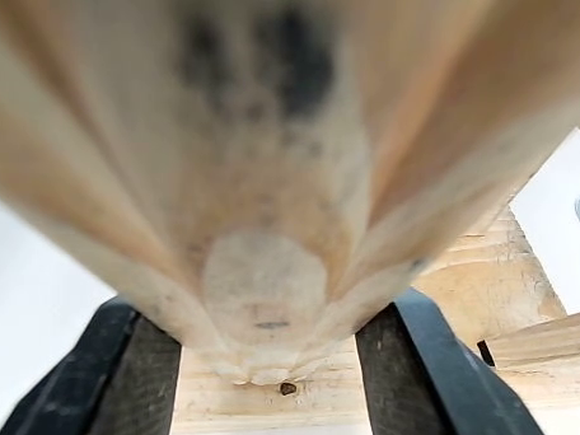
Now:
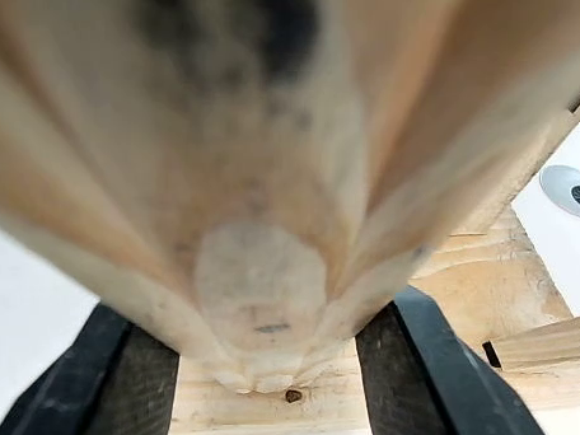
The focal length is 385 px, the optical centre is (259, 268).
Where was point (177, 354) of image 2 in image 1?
on the gripper
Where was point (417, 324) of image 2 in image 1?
on the gripper
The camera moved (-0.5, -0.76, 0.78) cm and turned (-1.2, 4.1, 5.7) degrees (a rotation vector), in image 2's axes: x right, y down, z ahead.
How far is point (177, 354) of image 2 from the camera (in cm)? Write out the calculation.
Match in image 1: it moves with the camera, so can't triangulate
Depth by eye ≈ 8.4 cm
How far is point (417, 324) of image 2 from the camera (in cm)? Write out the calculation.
Match in image 1: it moves with the camera, so can't triangulate
Depth by eye ≈ 6.7 cm
